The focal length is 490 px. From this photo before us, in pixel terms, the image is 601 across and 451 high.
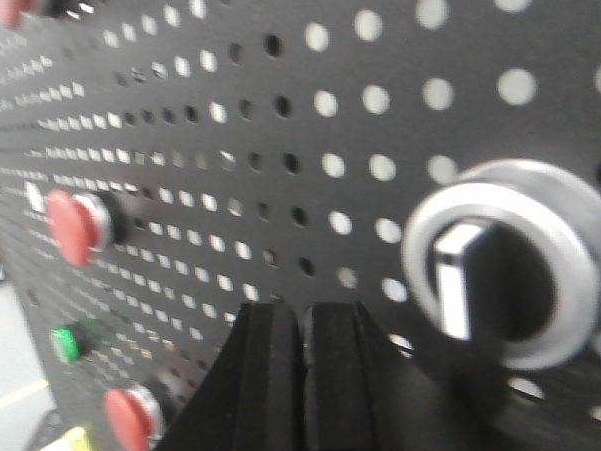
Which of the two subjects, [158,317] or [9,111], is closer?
[158,317]

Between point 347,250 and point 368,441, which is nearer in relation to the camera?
point 368,441

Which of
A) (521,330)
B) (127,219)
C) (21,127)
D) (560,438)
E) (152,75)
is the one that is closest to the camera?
(521,330)

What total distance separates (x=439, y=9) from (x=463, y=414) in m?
0.08

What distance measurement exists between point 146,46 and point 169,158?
0.04 metres

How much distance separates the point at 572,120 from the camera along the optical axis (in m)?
0.10

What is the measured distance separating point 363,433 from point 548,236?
46mm

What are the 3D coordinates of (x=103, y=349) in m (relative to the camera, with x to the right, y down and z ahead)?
(-0.127, 0.080, 0.325)

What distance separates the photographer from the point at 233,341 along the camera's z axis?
9.4cm

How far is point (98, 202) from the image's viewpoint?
0.811ft

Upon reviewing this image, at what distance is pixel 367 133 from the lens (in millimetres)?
127

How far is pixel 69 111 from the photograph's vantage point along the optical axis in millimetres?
254

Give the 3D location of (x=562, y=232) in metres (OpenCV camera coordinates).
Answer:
(0.043, 0.001, 0.083)

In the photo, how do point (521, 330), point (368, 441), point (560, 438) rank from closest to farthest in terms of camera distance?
point (368, 441), point (521, 330), point (560, 438)

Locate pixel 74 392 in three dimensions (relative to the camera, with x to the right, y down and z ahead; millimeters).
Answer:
(-194, 143, 434)

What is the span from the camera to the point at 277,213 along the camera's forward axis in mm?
157

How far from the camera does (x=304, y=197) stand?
5.76 inches

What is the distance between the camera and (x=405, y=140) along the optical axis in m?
0.12

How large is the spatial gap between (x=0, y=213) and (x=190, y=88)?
0.38 m

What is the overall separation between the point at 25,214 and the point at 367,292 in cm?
34.2

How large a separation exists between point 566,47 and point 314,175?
7.0cm

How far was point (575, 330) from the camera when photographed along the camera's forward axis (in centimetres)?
8.8

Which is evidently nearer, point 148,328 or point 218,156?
point 218,156
